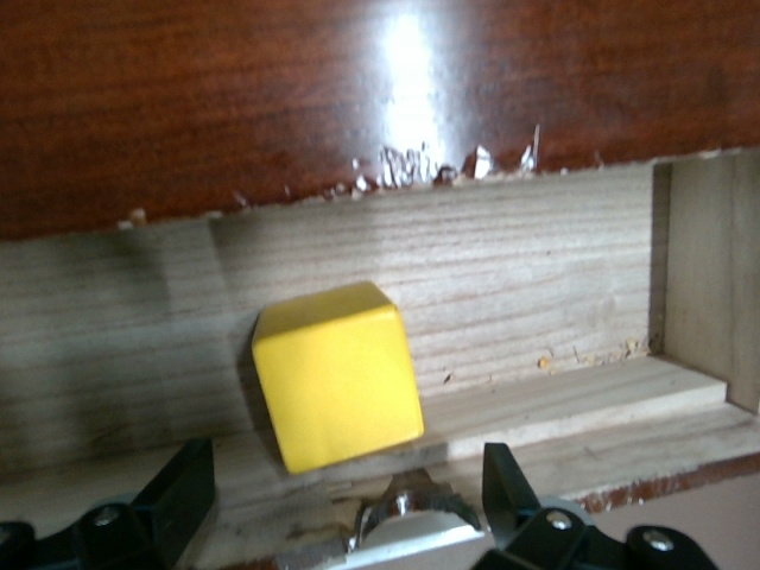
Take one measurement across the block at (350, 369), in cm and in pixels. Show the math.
Physical span ≈ 4.8 cm
Edge pixels: (264, 394), (408, 354)
Span in pixels = sqrt((408 - 264)^2 + (394 - 354)^2) = 149 px
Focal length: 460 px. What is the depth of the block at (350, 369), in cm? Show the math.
Distance = focal length * physical span / span in pixels = 460 * 4.8 / 149 = 14.8 cm
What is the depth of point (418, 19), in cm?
10.1
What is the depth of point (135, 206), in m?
0.095
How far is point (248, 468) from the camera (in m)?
0.176
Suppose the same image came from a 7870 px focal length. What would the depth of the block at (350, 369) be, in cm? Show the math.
Distance = focal length * physical span / span in pixels = 7870 * 4.8 / 149 = 253.5 cm
